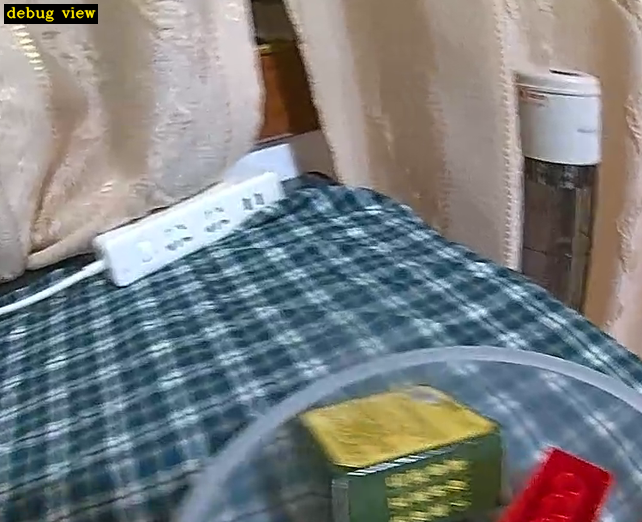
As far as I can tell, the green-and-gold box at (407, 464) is 16.1 centimeters from the camera.
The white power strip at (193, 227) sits 47.1 centimeters from the camera.
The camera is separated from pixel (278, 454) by 21.6 centimeters.
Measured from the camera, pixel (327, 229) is 47.6 centimeters away.
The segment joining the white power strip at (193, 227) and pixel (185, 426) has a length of 24.5 centimeters.
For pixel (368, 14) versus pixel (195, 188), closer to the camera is pixel (195, 188).
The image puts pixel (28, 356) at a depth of 35.6 centimeters.
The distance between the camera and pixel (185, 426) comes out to 26.1 centimeters.
